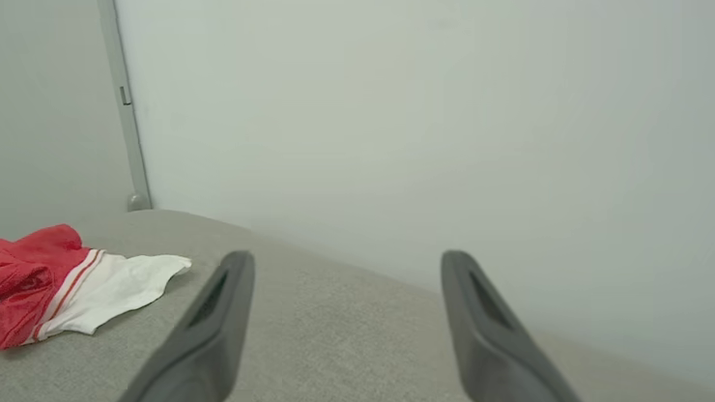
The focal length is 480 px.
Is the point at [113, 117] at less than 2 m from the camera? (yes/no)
Yes.

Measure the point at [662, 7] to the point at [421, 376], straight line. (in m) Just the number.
0.413

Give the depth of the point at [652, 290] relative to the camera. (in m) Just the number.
0.531

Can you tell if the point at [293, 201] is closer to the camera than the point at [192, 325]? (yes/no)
No.

